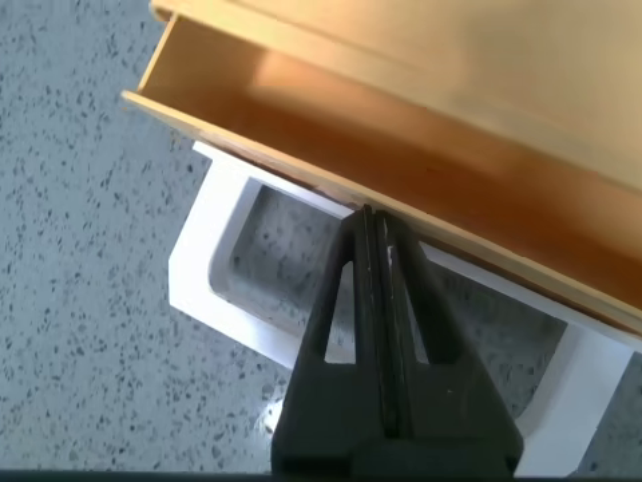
How far into the scene is pixel column 613, row 107, counting from the camera? Answer in centimeters. Reply in plain English. -> Roughly 10.2 centimetres.
Check whether pixel column 125, row 305 lies at a greater depth than pixel column 349, row 117. Yes or no? -> yes
Compare pixel column 225, row 411 with pixel column 511, row 127: which one is closer to the camera? Reply in plain English. -> Pixel column 511, row 127 is nearer the lens.
Tell me the distance between the camera and pixel column 47, row 394. Answer in centimeters. Reply in plain English. -> Its depth is about 20.7 centimetres.
Determine the distance from pixel column 511, row 127 to pixel column 613, row 107. Answer in centimeters. Reply in plain English. -> It's about 2.5 centimetres.
Kindly provide the distance between pixel column 125, row 305 and pixel column 349, row 117. Answer in centimeters. Reply in plain English. -> ~13.3 centimetres
